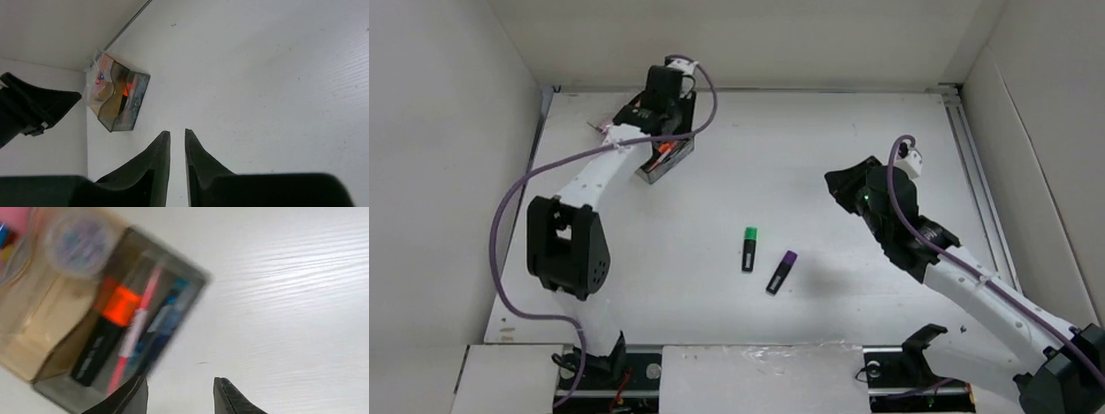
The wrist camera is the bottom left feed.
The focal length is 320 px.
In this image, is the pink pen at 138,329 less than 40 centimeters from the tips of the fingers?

Yep.

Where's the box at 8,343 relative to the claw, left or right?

left

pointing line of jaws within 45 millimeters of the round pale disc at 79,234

Nope.

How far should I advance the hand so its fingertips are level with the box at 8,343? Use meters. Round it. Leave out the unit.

0.12

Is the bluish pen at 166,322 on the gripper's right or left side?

left

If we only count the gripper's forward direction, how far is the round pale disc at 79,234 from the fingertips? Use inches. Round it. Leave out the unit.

7

